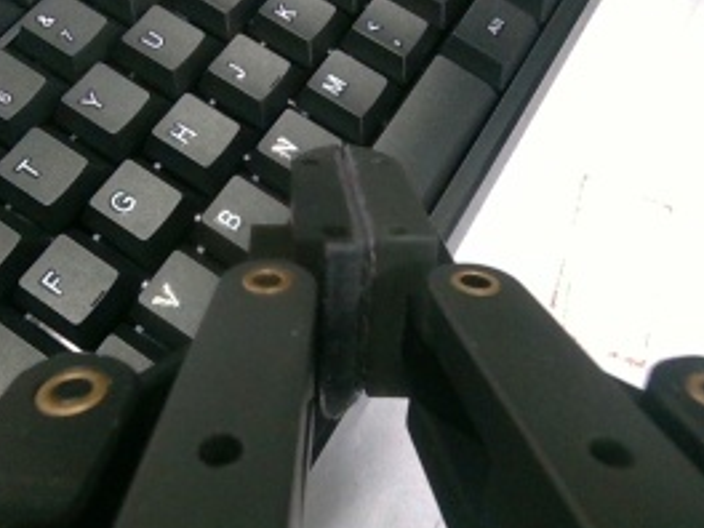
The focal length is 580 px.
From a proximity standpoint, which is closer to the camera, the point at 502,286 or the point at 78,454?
the point at 78,454

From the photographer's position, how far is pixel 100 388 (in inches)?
2.37

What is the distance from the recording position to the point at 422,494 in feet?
0.38

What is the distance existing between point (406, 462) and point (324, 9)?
9.9cm

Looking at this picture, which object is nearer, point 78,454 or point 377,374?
point 78,454

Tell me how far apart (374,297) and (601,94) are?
0.360ft

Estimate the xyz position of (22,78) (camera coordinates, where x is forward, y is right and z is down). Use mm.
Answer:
(110, -67, -38)

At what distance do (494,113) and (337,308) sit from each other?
0.07 meters

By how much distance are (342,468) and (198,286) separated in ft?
0.15

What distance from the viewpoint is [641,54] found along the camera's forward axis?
0.17 meters

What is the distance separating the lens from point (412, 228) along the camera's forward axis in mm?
83

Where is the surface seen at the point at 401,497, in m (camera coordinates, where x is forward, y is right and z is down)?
(0.116, 0.009, 0.046)

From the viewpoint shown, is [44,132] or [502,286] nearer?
[502,286]

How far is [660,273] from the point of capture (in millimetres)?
142

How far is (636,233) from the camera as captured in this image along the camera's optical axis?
5.71 inches

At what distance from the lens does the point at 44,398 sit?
0.06 metres

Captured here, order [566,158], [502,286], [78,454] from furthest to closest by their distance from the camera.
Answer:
[566,158], [502,286], [78,454]

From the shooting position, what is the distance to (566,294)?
0.14 meters

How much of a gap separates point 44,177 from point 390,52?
77 mm

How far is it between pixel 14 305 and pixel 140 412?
0.06 m

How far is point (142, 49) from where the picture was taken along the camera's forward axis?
0.12m

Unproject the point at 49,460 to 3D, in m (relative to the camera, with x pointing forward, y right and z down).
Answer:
(0.051, -0.028, 0.018)

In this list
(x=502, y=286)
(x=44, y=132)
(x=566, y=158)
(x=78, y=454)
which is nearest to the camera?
(x=78, y=454)
